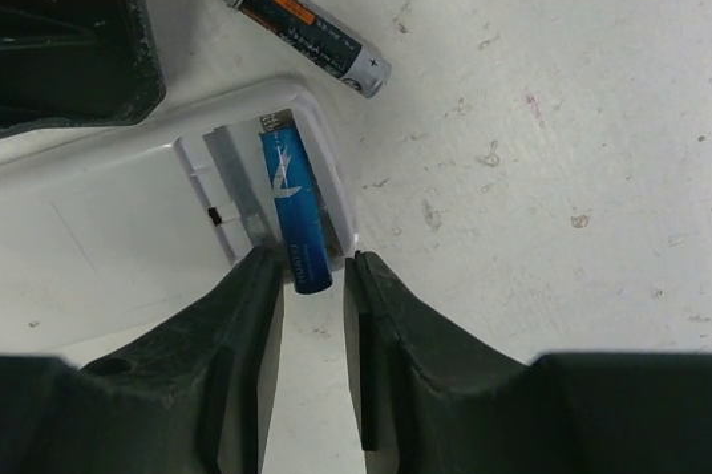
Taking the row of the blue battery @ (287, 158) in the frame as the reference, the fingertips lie below it.
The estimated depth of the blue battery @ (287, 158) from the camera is 13.6cm.
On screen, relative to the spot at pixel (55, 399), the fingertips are higher.
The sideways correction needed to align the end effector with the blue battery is 0.5cm to the left.
